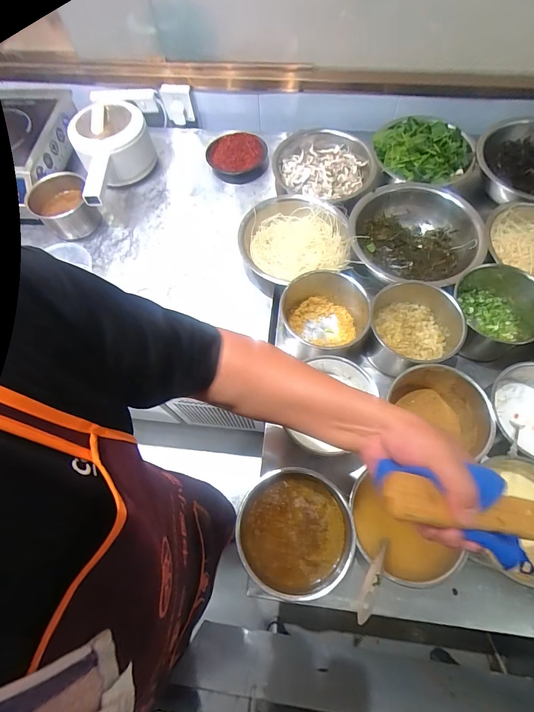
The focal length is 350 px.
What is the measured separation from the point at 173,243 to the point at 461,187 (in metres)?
0.748

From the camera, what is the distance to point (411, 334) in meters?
0.736

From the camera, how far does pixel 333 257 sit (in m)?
0.758

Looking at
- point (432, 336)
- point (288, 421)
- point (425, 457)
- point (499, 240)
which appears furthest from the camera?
point (499, 240)

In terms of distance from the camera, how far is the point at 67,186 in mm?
888

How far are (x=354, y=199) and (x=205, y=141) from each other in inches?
22.90

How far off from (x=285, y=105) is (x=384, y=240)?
24.82 inches

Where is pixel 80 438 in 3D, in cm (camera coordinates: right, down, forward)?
(-14.2, 6.2, 26.2)

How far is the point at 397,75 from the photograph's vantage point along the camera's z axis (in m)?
0.906

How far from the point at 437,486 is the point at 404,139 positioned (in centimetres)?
91.1

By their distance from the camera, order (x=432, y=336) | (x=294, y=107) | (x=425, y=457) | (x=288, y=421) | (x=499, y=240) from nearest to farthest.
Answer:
1. (x=425, y=457)
2. (x=288, y=421)
3. (x=432, y=336)
4. (x=499, y=240)
5. (x=294, y=107)

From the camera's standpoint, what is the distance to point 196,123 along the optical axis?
1083 mm

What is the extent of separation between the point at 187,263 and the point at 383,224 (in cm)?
48.7

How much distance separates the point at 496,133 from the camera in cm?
89.2

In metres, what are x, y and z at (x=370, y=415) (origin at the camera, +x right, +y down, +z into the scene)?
(0.101, 0.059, 0.338)

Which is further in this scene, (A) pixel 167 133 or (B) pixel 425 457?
(A) pixel 167 133

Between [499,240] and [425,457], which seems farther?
[499,240]

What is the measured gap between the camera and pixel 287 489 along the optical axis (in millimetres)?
568

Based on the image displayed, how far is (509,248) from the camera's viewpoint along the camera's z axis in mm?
786

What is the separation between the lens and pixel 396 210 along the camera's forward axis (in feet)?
2.705

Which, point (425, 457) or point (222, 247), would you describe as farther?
point (222, 247)

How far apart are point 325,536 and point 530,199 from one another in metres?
0.847

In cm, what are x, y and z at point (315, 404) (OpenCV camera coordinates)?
(5.1, 5.1, 36.1)
